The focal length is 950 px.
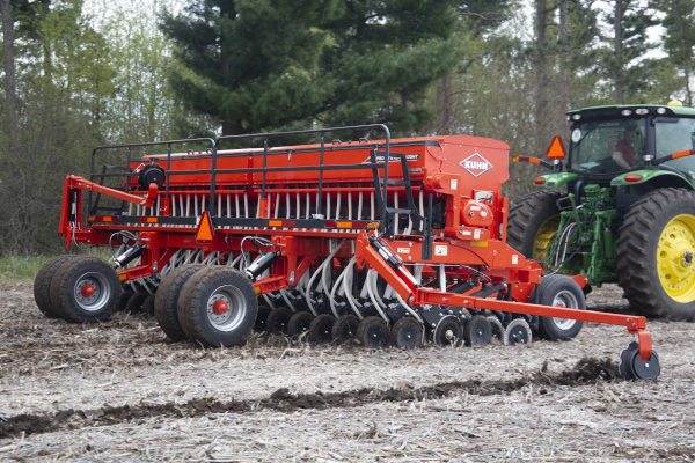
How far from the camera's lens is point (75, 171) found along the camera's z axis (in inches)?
720

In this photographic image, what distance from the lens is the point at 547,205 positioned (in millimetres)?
11547

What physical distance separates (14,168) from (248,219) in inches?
394

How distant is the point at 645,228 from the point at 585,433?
19.2ft

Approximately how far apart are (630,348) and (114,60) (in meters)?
22.2

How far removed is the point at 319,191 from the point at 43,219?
11.0 m

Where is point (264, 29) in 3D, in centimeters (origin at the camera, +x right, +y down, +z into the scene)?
(-157, -382, 1802)

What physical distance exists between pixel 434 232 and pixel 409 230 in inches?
10.3

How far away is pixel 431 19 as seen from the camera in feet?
67.5

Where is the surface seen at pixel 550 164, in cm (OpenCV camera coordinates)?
(259, -85, 1213)

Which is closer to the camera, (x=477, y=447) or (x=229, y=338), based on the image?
(x=477, y=447)

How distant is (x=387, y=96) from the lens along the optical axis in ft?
63.8

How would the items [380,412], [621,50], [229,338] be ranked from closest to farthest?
[380,412], [229,338], [621,50]

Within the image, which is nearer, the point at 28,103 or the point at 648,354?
the point at 648,354

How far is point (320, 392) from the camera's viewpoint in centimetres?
598

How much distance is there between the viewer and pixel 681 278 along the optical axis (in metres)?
11.0

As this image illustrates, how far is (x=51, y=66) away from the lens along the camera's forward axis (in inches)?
884

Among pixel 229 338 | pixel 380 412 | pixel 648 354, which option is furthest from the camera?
pixel 229 338

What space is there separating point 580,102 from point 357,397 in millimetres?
20869

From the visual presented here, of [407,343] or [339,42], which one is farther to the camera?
[339,42]

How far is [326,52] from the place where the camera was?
20438 millimetres

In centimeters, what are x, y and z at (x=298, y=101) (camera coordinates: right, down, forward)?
(-93, -247, 1808)

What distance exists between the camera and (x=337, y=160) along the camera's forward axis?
9.28m
